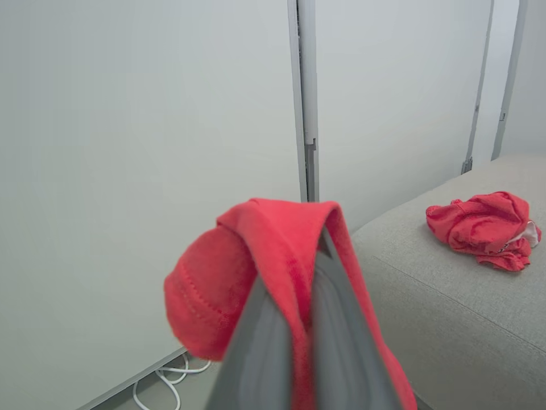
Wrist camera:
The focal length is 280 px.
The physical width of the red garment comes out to 158 millimeters.
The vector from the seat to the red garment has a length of 135 millimeters.
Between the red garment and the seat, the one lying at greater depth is the red garment.
